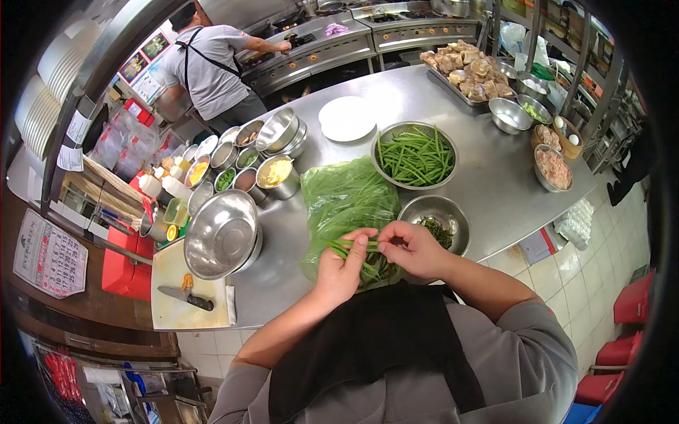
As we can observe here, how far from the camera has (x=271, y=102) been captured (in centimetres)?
189.1

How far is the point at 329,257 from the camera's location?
328mm

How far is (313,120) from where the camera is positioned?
781mm

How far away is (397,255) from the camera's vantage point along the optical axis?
32.3 centimetres

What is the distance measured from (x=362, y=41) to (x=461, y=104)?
3.986 feet

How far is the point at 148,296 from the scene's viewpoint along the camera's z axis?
2.075ft

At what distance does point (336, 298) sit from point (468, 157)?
560 mm

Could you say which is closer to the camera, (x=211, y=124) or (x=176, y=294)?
(x=176, y=294)

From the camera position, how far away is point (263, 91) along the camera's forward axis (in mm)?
1576

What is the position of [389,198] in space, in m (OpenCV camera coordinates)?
(0.137, -0.044, 0.505)

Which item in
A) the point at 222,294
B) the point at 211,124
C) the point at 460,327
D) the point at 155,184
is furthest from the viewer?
the point at 211,124

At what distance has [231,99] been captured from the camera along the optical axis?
1073 mm

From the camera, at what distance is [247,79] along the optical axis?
136.0 centimetres

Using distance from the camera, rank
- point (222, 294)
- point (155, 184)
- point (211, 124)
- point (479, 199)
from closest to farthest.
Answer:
point (479, 199) → point (222, 294) → point (155, 184) → point (211, 124)

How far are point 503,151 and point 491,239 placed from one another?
13.18 inches

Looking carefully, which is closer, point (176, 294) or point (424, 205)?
point (424, 205)

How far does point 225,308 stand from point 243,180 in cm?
40.5

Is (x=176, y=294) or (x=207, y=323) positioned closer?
(x=207, y=323)

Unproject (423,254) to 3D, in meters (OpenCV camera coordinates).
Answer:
(0.138, 0.056, 0.304)

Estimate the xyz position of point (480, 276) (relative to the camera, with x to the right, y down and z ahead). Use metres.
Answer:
(0.235, 0.094, 0.276)

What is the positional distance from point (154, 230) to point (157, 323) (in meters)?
0.405

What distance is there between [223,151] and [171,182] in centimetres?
25.9

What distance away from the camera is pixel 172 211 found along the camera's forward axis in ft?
2.648
